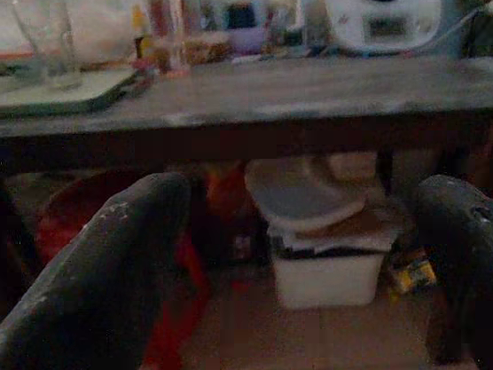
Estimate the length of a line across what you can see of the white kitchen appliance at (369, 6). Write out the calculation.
Real span: about 28.7 cm
Edges: (325, 6), (442, 6)
Span in the image = 442 - 325 = 117 px
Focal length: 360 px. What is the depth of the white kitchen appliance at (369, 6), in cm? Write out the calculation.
Distance = focal length * real span / span in the image = 360 * 28.7 / 117 = 88.3 cm
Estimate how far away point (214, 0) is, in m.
1.05
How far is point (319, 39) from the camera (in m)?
0.95
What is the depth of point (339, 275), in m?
1.00
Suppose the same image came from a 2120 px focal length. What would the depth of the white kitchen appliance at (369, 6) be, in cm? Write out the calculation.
Distance = focal length * real span / span in the image = 2120 * 28.7 / 117 = 520.0 cm
